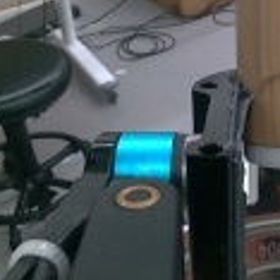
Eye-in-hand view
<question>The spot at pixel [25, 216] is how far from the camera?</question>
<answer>Approximately 1.30 meters</answer>
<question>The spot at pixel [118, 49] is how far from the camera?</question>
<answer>Approximately 2.12 meters</answer>
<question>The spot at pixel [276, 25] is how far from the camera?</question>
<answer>Approximately 0.10 meters</answer>
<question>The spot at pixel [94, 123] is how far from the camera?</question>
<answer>Approximately 1.74 meters</answer>
